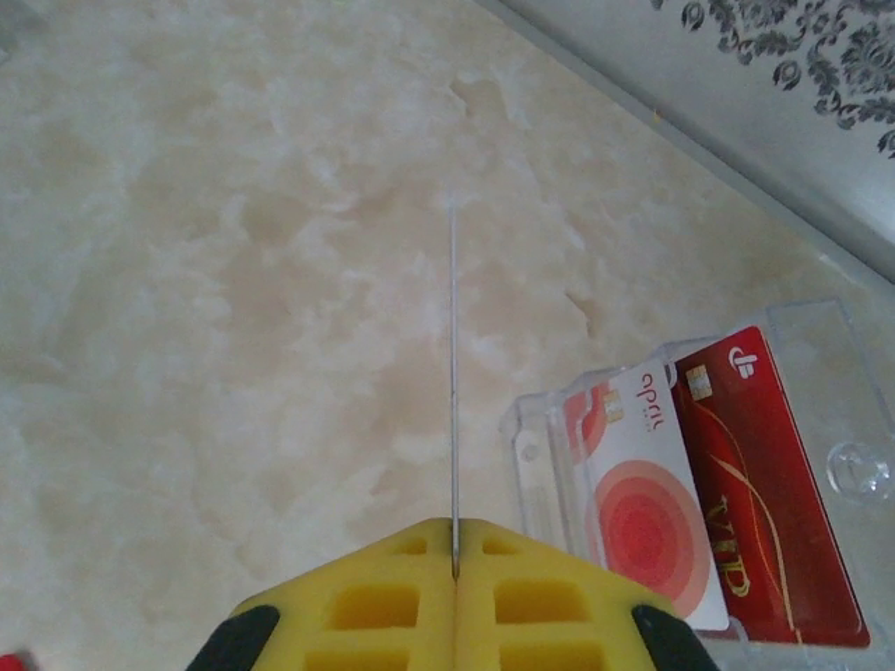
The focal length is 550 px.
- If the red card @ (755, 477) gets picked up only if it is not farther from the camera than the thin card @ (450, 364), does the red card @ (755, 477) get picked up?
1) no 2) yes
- 2)
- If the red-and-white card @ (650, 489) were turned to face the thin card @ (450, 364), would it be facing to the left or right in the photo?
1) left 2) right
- 1)
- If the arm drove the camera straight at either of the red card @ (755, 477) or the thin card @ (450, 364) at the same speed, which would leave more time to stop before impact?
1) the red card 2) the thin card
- 2)
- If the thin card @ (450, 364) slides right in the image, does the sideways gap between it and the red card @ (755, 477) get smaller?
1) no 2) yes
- 2)
